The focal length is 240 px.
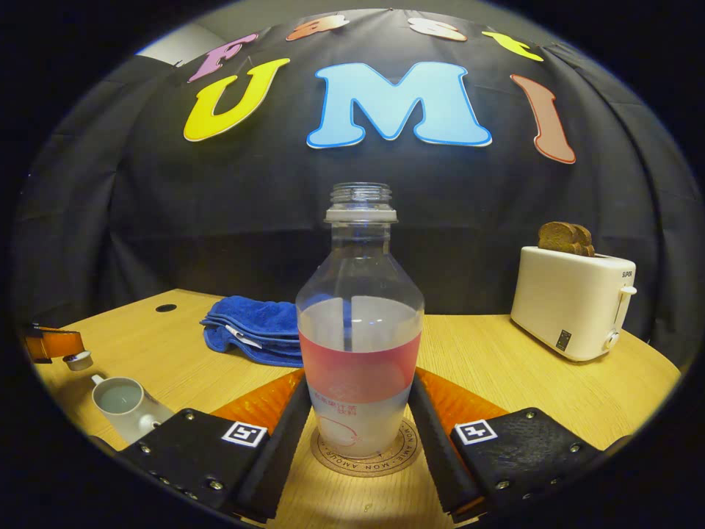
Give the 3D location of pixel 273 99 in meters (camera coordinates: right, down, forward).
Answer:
(-0.192, -0.450, 0.407)

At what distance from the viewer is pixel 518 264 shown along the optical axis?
368 mm

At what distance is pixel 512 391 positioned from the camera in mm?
172

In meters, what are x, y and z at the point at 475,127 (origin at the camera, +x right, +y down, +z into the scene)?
(0.234, -0.303, 0.335)

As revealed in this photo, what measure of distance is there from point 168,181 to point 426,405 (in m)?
0.745

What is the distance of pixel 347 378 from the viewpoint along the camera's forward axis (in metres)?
0.081

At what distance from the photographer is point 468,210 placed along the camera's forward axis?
37.1cm

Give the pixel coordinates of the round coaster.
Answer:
(401, 456)

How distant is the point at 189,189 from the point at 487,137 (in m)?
0.679

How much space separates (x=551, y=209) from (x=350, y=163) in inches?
16.19

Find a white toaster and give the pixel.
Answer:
(573, 302)

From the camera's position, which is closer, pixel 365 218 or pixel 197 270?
pixel 365 218

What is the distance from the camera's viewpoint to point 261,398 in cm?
9.0

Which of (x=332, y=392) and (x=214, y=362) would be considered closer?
(x=332, y=392)

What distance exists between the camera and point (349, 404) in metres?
0.084

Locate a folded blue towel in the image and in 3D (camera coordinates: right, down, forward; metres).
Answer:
[247,326], at (-0.145, 0.095, 0.289)

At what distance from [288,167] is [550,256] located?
49.4 cm

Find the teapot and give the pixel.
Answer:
[120, 402]

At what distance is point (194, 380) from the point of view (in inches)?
7.90

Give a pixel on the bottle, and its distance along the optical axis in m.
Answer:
(359, 346), 0.079 m

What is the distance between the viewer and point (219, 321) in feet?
0.980

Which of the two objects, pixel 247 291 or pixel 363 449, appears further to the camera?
pixel 247 291

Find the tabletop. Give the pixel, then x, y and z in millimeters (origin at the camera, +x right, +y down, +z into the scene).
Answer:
[511,367], at (198, 145, 217)
